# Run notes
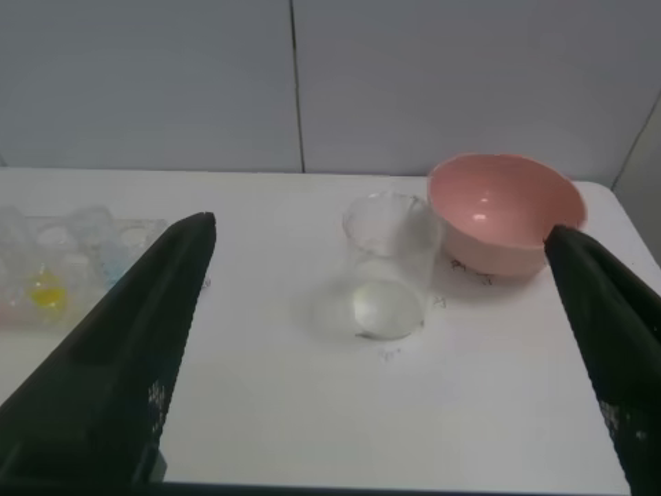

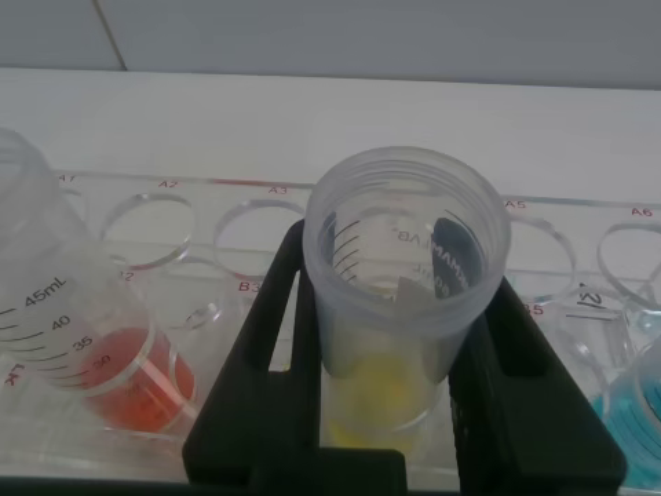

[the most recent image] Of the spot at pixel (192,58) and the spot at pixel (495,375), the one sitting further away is the spot at pixel (192,58).
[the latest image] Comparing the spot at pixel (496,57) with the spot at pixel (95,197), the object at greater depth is the spot at pixel (496,57).
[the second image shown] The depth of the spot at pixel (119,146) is 27 cm.
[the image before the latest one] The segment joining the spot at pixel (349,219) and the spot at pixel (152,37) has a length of 30 cm.
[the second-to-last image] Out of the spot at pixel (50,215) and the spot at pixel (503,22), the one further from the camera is the spot at pixel (50,215).
